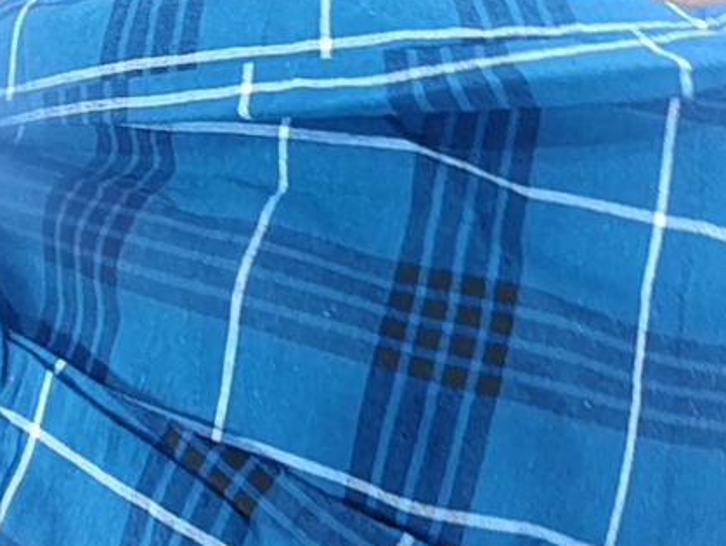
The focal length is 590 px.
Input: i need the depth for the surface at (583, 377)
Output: approximately 159 millimetres
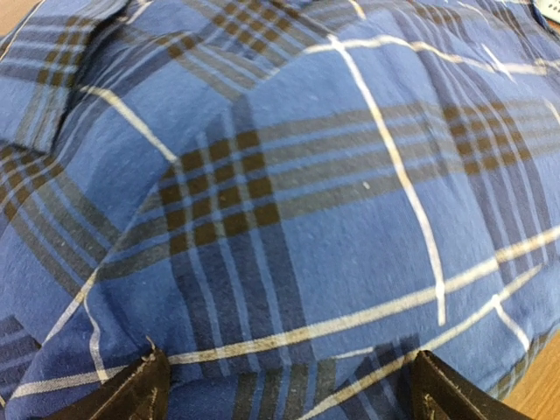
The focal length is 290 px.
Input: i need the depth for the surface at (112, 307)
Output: approximately 91 millimetres
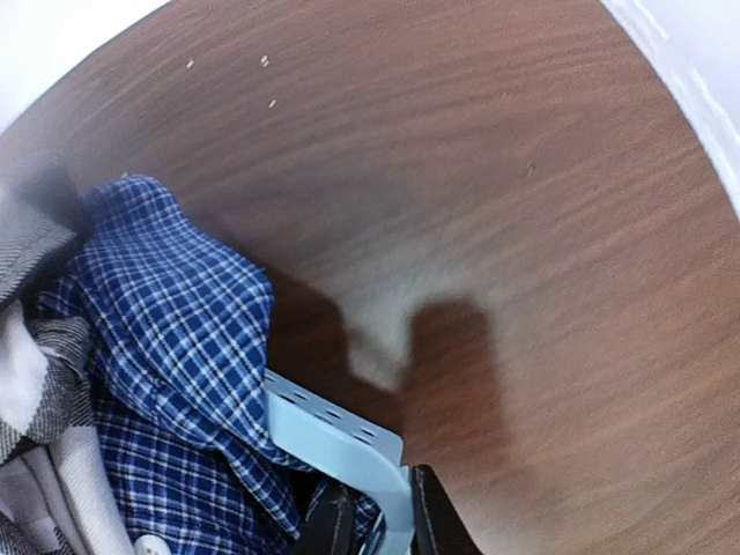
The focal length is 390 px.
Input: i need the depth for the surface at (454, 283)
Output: approximately 165 millimetres
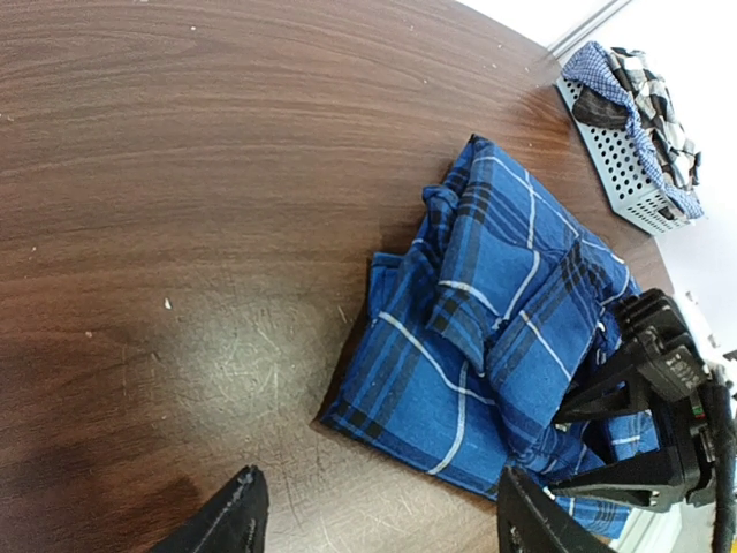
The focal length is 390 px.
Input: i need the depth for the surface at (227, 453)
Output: approximately 148 millimetres
